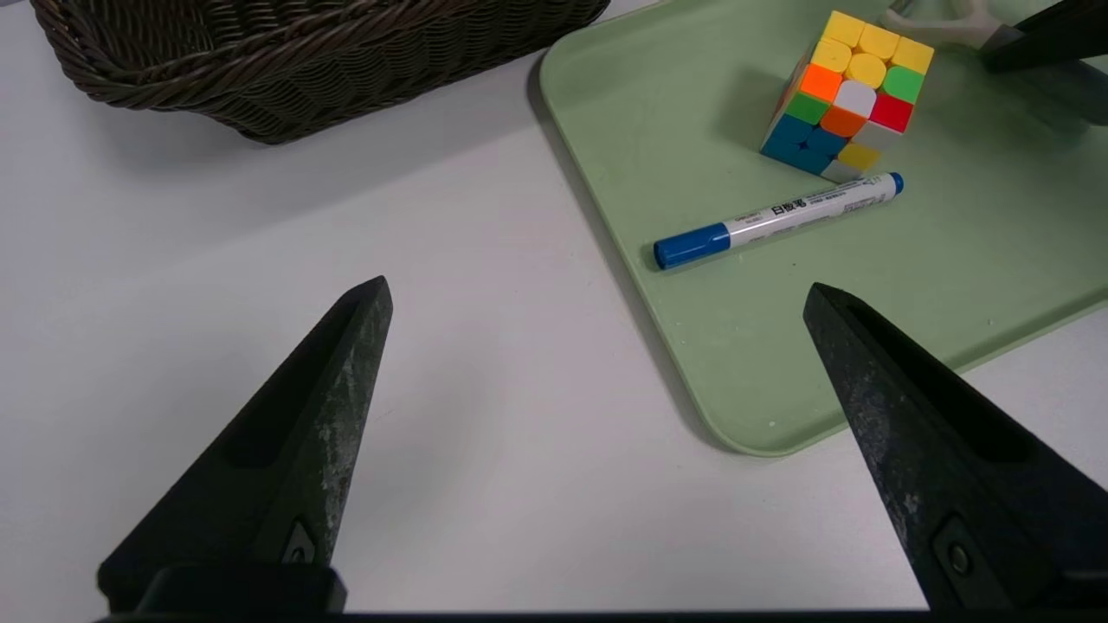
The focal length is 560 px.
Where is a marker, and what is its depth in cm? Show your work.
Position in the image: (867, 191)
Opposite edges: (655, 257), (902, 181)
Size in the image = √((902 - 655)² + (257 - 181)²) = 258 px
Physical size ≈ 14.5 cm
Depth = focal length × physical size / size in the image = 560 × 14.5 / 258 = 31.5 cm
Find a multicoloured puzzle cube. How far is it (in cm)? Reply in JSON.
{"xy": [852, 92], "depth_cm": 27.2}
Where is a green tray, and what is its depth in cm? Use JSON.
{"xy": [975, 260], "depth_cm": 30.8}
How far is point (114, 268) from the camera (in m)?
0.309
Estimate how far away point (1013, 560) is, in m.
0.066
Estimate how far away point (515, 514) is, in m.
0.273
